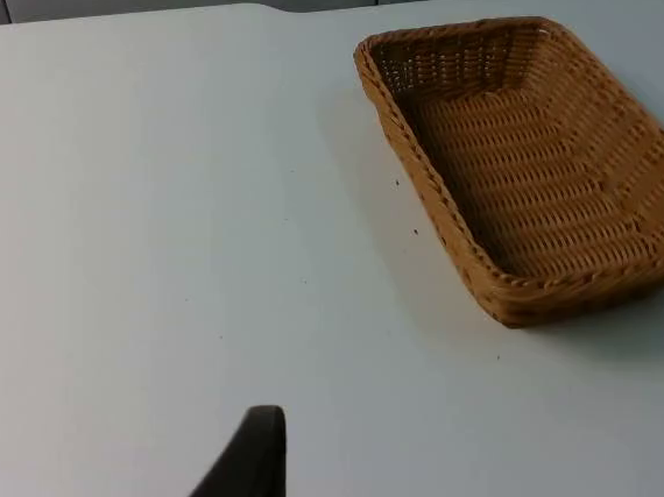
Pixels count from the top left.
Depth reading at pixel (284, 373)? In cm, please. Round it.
Around 46 cm.

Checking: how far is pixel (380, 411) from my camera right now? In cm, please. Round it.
Around 44 cm.

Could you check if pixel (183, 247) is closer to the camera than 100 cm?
Yes.

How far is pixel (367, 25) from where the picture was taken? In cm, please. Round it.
Around 75 cm.

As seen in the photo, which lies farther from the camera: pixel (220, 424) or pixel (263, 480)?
Pixel (220, 424).

